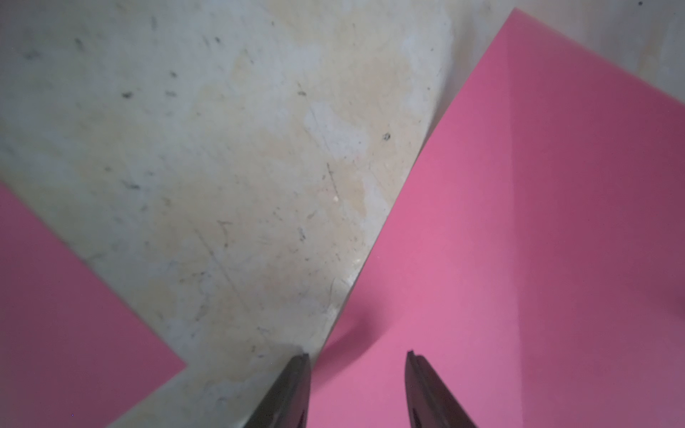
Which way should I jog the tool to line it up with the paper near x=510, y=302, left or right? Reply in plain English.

Should be right.

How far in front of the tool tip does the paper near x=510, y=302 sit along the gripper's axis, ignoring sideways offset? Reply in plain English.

39 millimetres more.

